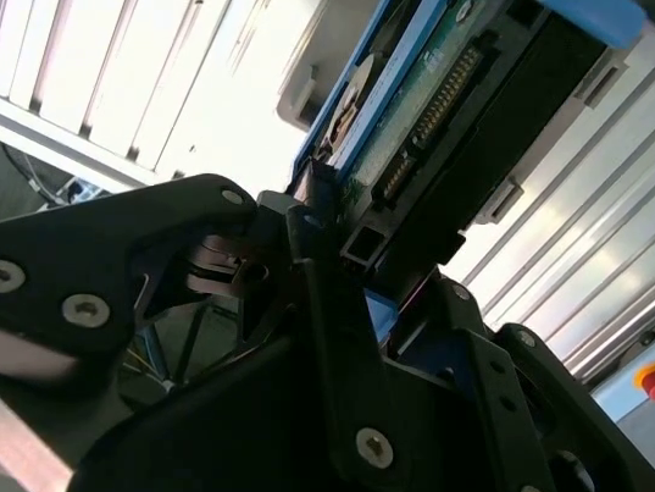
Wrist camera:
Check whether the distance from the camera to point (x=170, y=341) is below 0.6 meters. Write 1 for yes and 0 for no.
0
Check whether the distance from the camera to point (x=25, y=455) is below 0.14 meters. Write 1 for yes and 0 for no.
1
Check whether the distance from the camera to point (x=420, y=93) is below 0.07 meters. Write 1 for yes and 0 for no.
0
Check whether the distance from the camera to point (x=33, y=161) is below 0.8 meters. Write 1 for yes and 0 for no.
0
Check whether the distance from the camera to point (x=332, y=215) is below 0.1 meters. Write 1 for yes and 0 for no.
0
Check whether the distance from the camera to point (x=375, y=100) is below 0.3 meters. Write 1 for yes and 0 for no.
1
